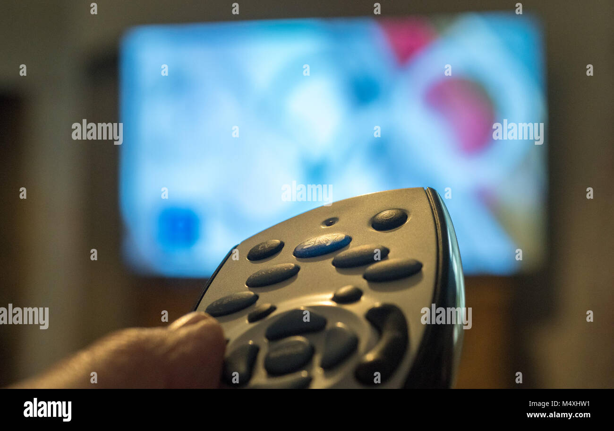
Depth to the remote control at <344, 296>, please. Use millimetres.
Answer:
Around 154mm.
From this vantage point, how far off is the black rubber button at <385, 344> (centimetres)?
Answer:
Around 13.8cm.
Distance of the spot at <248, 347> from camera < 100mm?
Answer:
No.
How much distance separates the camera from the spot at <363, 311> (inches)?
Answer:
Around 5.9in.
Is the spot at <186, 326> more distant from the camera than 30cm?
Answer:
No.
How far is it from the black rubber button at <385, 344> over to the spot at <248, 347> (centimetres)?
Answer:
Around 3.2cm.
